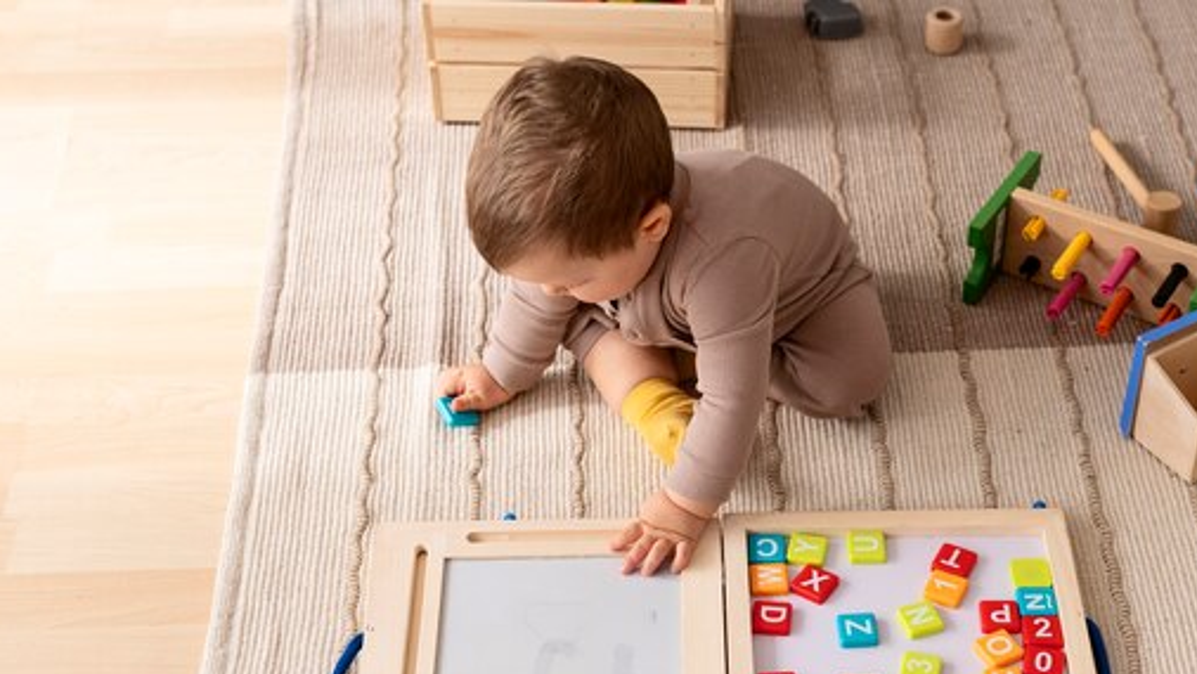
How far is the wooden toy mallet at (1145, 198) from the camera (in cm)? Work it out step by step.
Edges: (1089, 141), (1178, 216)
True span ≈ 10.9 cm
Apparent span = sqrt((1178 - 1089)^2 + (216 - 141)^2) = 116 px
Focal length ≈ 1730 px
Depth = focal length * true span / apparent span = 1730 * 10.9 / 116 = 162.6 cm
